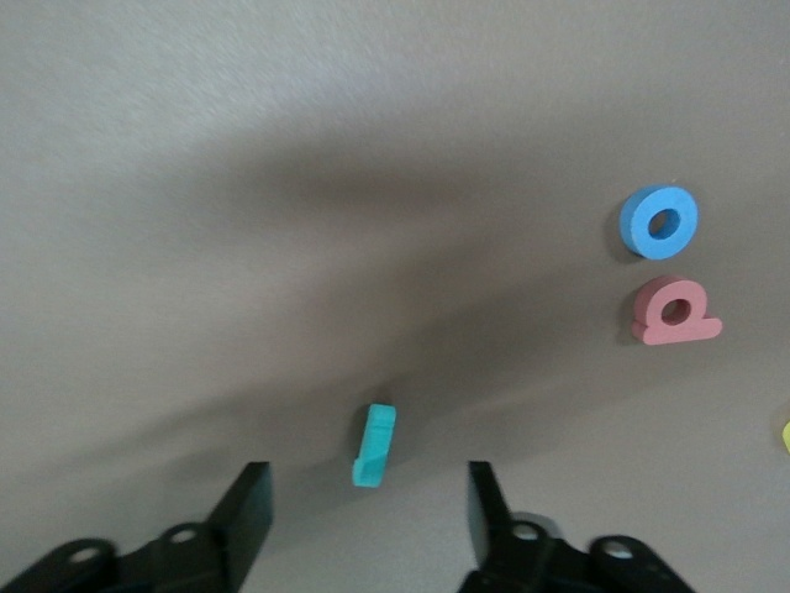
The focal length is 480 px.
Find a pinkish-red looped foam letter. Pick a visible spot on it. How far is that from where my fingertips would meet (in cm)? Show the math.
Where the fingertips would meet: pixel (368, 482), depth ≈ 16.4 cm
Pinkish-red looped foam letter: pixel (686, 324), depth ≈ 17.8 cm
Ahead = object depth - fingertip depth = 17.8 - 16.4 = 1.4 cm
Right of the fingertips ≈ 11.8 cm
Down from the fingertips ≈ -5.4 cm
Straight-line distance = √(ahead² + right² + down²) = √(1.4² + 11.8² + (-5.4)²) = 13.1 cm
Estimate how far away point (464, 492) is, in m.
0.20
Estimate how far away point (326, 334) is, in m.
0.17
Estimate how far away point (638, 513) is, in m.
0.22
